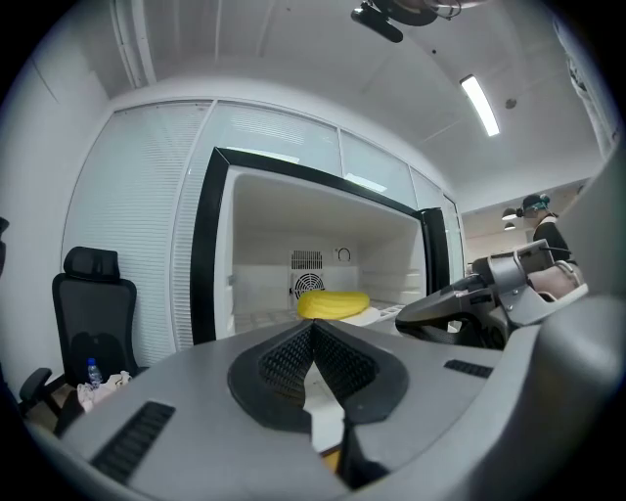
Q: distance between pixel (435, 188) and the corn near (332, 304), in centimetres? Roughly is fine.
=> Somewhere around 283 cm.
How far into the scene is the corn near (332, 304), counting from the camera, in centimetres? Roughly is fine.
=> Roughly 22 cm.
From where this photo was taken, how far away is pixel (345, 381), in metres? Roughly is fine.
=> It's roughly 0.07 m from the lens.
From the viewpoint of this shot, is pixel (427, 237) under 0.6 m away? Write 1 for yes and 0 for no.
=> 1
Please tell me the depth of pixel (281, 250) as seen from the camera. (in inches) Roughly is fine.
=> It's 14 in away.
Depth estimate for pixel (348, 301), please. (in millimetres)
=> The camera is 242 mm from pixel (348, 301).
